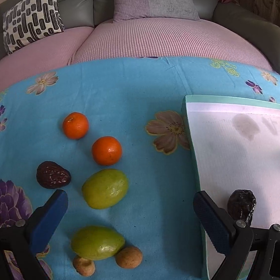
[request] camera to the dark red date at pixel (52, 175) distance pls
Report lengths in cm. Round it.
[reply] 15 cm.
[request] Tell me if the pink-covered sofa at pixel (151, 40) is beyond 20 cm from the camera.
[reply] Yes.
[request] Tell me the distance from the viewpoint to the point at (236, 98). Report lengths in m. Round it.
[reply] 0.19 m.
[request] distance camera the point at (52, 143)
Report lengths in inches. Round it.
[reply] 8 in.
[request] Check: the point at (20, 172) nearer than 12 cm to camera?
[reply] No.
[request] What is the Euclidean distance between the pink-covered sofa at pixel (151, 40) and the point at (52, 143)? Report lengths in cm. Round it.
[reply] 38 cm.
